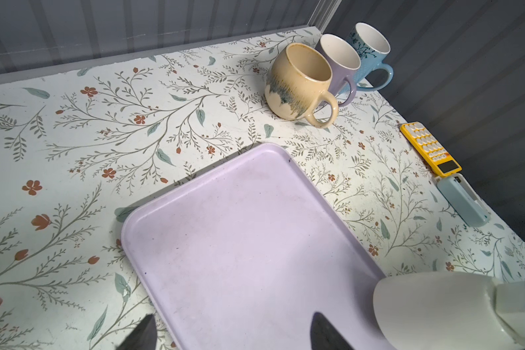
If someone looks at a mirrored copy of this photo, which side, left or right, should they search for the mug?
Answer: left
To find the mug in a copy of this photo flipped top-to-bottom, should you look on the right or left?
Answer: right
